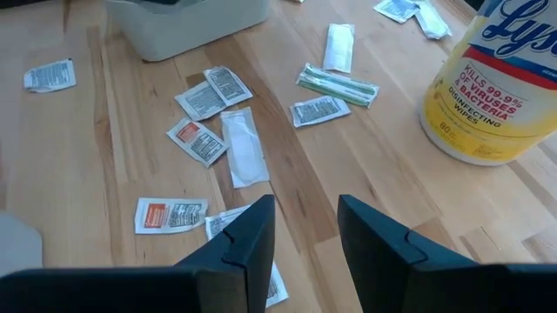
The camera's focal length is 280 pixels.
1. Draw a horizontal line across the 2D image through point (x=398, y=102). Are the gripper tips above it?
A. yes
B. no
B
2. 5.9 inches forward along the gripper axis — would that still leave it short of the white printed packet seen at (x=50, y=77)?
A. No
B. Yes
B
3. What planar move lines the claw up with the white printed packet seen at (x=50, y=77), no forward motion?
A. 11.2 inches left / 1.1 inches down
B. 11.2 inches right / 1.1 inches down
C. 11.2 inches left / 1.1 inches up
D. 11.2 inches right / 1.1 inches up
C
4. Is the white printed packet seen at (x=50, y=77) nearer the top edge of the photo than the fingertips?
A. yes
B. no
A
